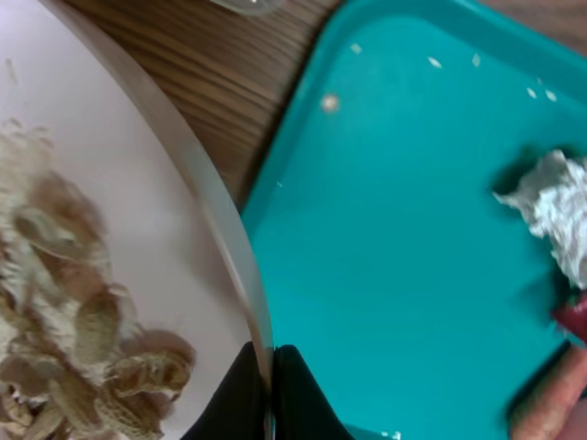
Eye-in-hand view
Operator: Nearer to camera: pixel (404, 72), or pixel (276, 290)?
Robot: Pixel (404, 72).
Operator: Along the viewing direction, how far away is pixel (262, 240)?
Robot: 9.9 inches.
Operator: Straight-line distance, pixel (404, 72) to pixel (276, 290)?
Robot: 6.0 inches.
